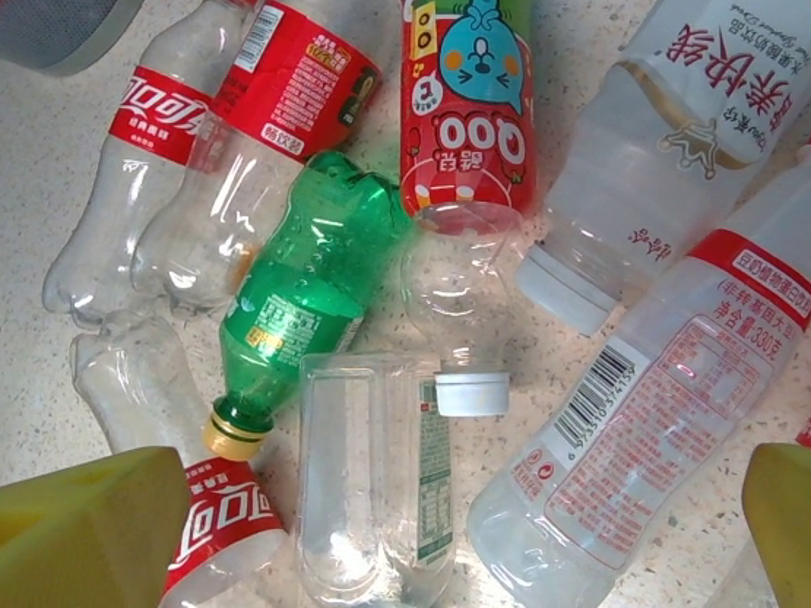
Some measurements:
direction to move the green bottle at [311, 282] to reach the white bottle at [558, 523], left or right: right
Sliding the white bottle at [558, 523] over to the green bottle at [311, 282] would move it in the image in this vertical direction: up.
